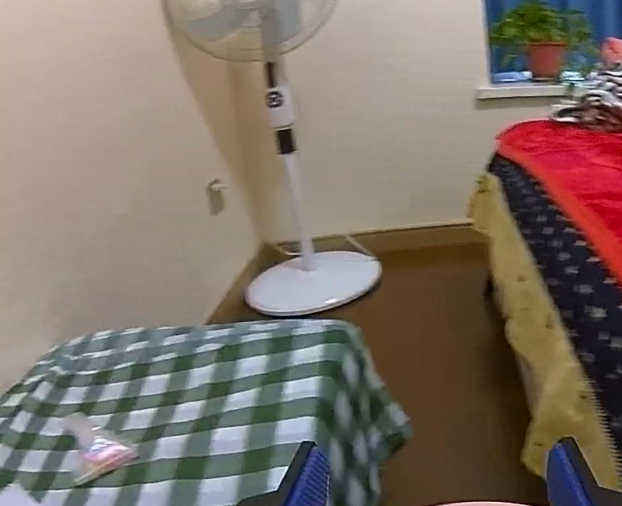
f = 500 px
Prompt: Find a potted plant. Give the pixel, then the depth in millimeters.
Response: (545,41), 1471 millimeters

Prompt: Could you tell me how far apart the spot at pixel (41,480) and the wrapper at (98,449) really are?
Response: 90 millimeters.

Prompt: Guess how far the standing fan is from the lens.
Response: 1268 millimeters.

